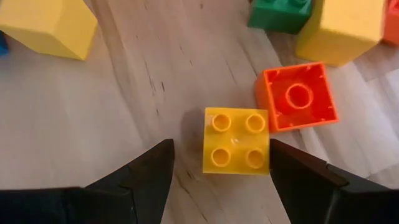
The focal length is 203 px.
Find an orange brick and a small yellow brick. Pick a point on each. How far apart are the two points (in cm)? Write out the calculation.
Orange brick: pixel (298, 96), depth ≈ 10.6 cm
Small yellow brick: pixel (237, 149), depth ≈ 9.7 cm
Offset across the image ≈ 4.2 cm
Depth offset = 10.6 - 9.7 = 0.9 cm
Distance = √(offset across the image² + depth offset²) = √(4.2² + 0.9²) = 4.3 cm
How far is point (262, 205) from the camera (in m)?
0.110
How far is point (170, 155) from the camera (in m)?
0.097
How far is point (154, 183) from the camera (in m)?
0.076
